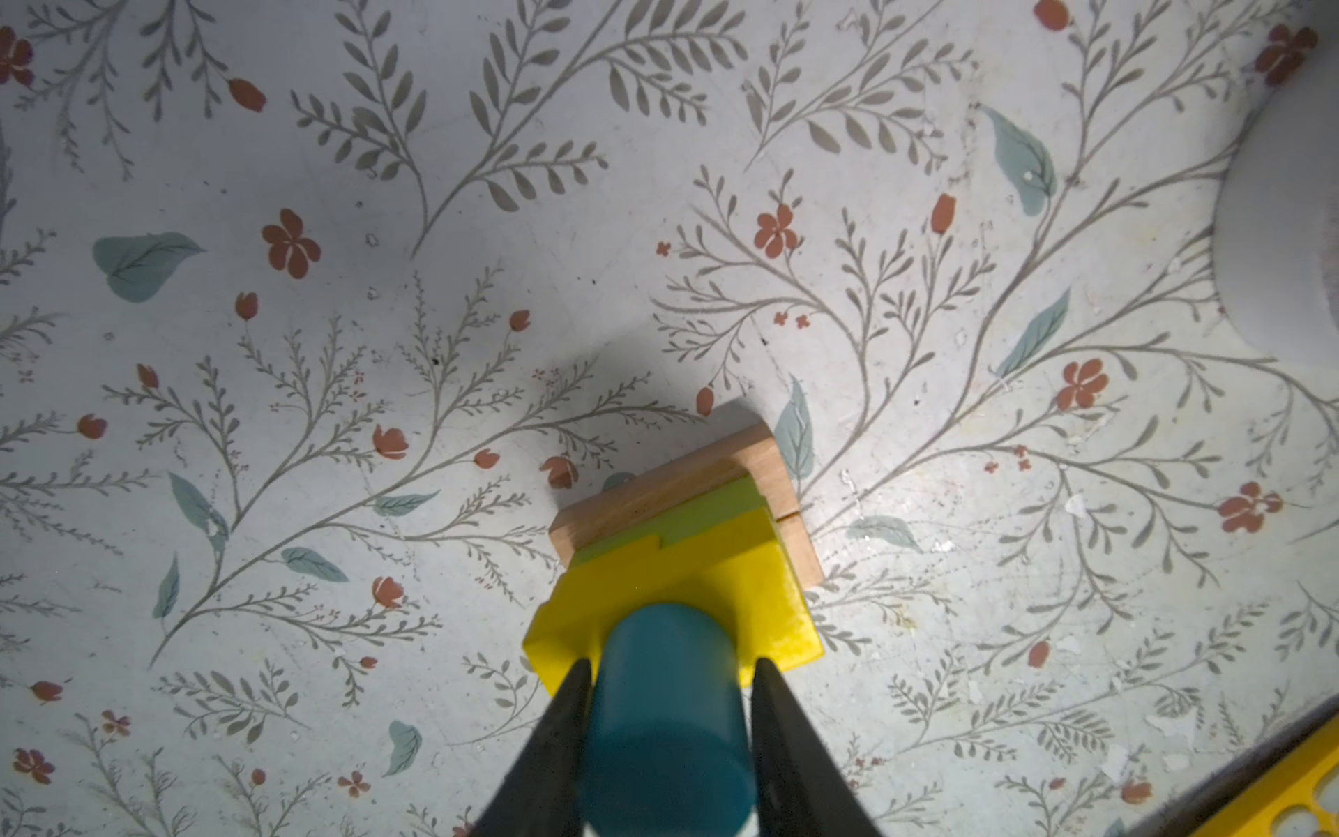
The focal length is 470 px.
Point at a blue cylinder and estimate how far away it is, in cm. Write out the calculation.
Position in the image: (667, 765)
Endpoints: (591, 720), (744, 720)
Span in pixels = 744 - 591 = 153 px
True span ≈ 2.6 cm
Depth = focal length · true span / span in pixels = 470 · 2.6 / 153 = 8.0 cm
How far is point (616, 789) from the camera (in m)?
0.074
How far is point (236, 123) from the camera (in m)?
0.131
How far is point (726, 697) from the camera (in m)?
0.082
